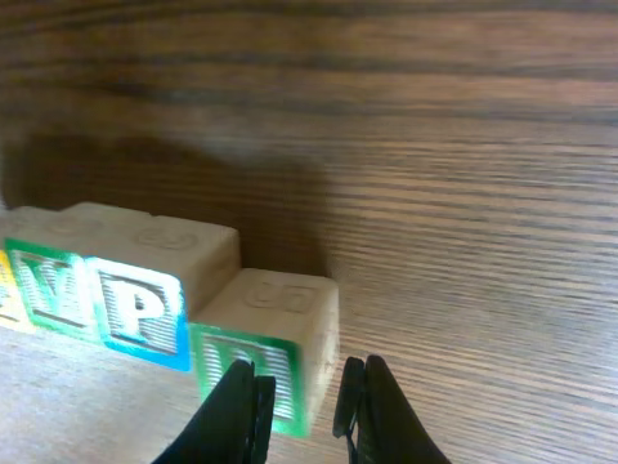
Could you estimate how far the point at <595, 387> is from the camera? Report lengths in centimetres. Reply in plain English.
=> Maybe 10.8cm.
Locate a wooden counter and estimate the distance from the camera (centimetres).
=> <489, 193>, 9.8cm
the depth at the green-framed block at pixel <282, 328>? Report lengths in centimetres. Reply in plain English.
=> The camera is 9.8cm from the green-framed block at pixel <282, 328>.
